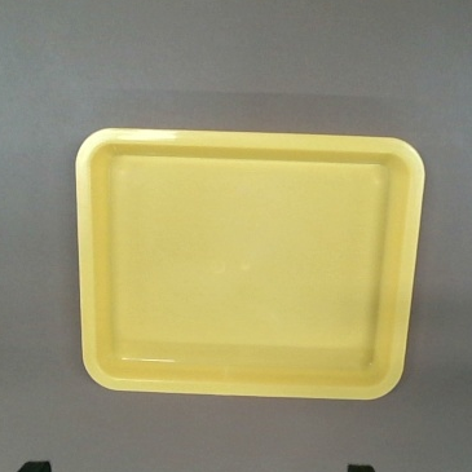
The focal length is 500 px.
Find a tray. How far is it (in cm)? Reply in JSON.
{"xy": [248, 259], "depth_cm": 52.1}
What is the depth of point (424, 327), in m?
0.534
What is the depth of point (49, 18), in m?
0.473
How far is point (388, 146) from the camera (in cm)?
47.3
